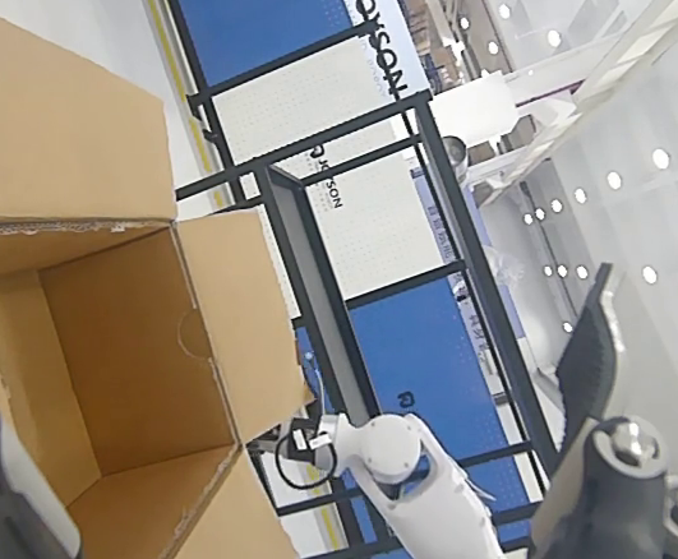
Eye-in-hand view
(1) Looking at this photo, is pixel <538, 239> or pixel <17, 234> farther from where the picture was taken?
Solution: That's pixel <538, 239>.
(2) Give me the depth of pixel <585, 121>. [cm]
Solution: Approximately 619 centimeters.
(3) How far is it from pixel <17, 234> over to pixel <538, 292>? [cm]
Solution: Somewhere around 612 centimeters.
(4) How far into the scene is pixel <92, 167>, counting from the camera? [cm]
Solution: Approximately 42 centimeters.
